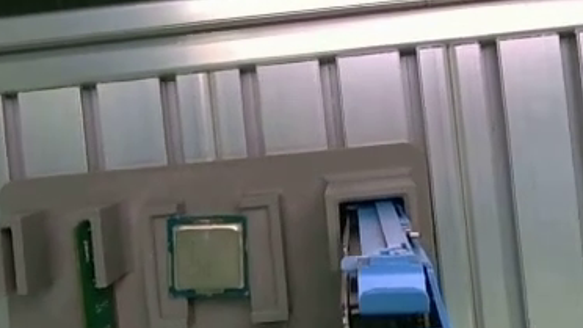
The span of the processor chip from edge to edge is 0.036 meters.
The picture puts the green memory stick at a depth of 0.279 meters.
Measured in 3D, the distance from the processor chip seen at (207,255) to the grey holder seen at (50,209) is 0.080 meters.
